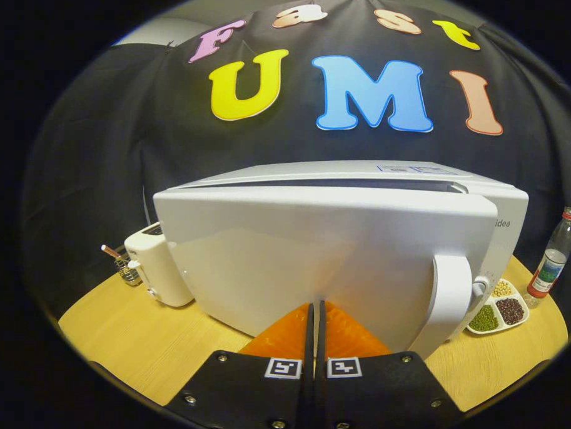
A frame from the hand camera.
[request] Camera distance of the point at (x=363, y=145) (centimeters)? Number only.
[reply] 48.3
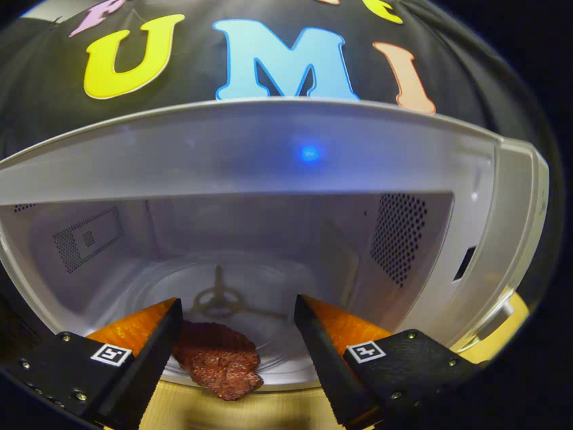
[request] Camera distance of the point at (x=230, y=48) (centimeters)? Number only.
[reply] 34.3
